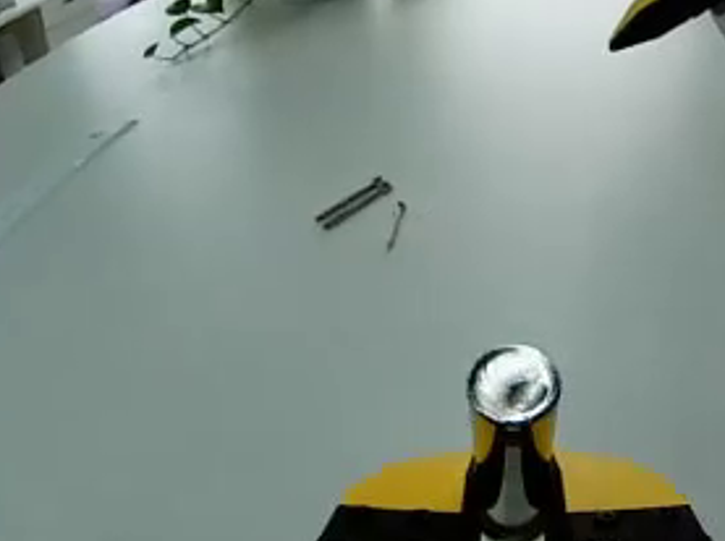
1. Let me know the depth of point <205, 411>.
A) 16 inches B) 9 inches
B
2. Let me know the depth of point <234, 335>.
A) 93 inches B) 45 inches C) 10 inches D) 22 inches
C
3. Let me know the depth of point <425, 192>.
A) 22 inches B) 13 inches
B
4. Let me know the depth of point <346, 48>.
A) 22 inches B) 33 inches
A
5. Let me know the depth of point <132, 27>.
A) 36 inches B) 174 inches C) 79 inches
A
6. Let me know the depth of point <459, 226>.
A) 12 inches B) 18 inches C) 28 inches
A
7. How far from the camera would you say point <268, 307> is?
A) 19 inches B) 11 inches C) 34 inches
B
